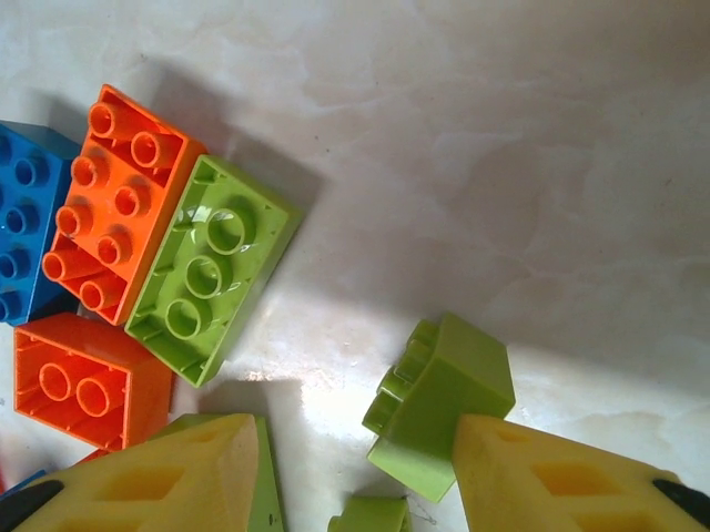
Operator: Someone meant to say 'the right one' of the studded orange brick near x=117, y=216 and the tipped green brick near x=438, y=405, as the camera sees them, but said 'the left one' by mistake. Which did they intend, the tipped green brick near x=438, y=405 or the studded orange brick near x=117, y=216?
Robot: The tipped green brick
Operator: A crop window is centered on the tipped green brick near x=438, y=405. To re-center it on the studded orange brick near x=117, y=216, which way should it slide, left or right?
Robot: Left
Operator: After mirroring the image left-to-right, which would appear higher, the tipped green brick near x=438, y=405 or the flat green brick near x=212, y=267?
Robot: The flat green brick
